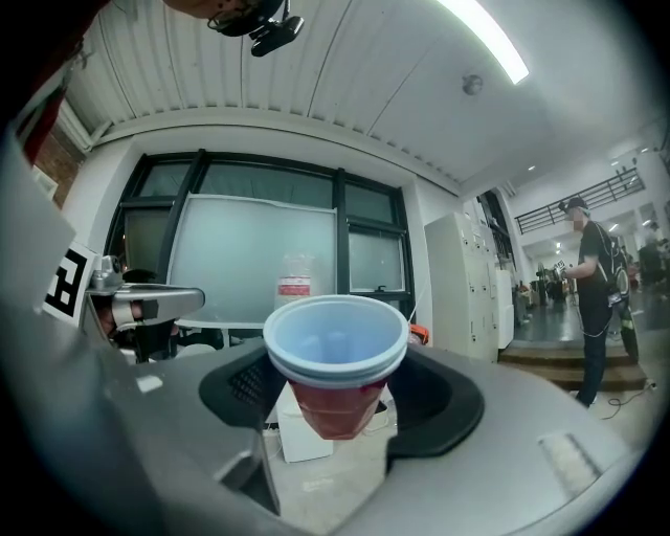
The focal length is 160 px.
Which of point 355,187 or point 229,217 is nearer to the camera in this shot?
point 229,217

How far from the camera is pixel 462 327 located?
3.758 ft

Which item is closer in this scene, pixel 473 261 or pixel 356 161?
pixel 473 261

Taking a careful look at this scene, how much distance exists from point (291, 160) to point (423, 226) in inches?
68.35

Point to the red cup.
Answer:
(335, 365)

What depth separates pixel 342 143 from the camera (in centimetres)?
148.5

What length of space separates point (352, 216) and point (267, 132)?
125.6 cm

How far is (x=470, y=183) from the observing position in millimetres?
2011

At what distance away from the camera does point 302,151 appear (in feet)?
4.983

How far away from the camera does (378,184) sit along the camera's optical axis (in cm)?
202.8

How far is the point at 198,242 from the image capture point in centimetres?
117.6

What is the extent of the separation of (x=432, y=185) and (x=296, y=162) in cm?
194.0

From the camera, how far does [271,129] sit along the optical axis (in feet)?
4.099

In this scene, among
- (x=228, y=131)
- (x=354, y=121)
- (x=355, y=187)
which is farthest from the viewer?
(x=355, y=187)

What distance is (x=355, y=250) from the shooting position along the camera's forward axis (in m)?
1.718

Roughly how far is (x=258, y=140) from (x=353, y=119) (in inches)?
41.11

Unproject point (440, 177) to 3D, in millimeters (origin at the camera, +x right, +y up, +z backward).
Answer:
(1592, 1329, -2015)

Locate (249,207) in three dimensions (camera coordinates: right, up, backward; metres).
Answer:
(-0.874, 0.552, -1.408)
